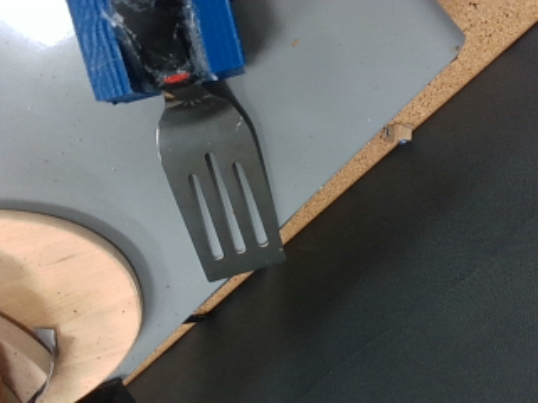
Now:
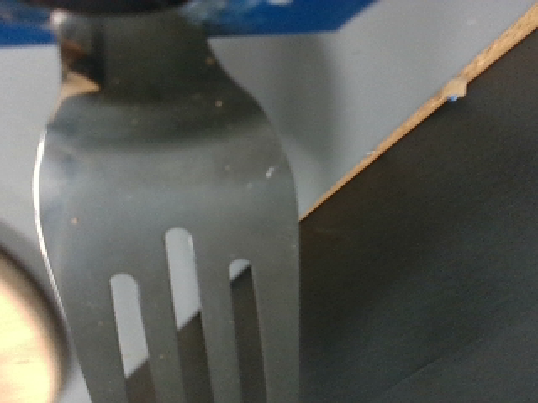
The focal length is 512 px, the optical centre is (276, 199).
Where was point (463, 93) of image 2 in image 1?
[409, 137]
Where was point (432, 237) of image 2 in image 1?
[384, 247]
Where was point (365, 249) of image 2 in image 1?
[336, 259]
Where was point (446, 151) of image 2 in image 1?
[397, 183]
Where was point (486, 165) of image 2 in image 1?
[423, 192]
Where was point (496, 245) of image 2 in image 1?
[426, 251]
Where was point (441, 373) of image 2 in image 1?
[384, 342]
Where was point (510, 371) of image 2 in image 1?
[428, 336]
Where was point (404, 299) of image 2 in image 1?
[362, 294]
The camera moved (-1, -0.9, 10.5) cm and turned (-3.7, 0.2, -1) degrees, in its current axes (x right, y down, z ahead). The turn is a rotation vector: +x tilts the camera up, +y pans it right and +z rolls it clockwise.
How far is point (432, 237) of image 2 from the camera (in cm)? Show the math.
Match in image 1: (384, 247)
Lens distortion: small
Corrected for the turn = (384, 247) rotated by (3.7, -0.2, 1) degrees = (381, 216)
Disparity in x = 381 - 432 = -51 px
Pixels from centre = 381 - 276 = 105 px
Depth = (focal length · move right - pixels from centre · move ahead) / disparity = (512 · (-1) - 105 · 10.5) / (-51) = (-512 - 1102.5) / (-51) = -1614.5 / (-51) = 31.7 cm
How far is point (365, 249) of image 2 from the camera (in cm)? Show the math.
Match in image 1: (336, 259)
Lens distortion: small
Corrected for the turn = (336, 259) rotated by (3.7, -0.2, 1) degrees = (333, 227)
Disparity in x = 333 - 365 = -32 px
Pixels from centre = 333 - 276 = 57 px
Depth = (focal length · move right - pixels from centre · move ahead) / disparity = (512 · (-1) - 57 · 10.5) / (-32) = (-512 - 598.5) / (-32) = -1110.5 / (-32) = 34.7 cm
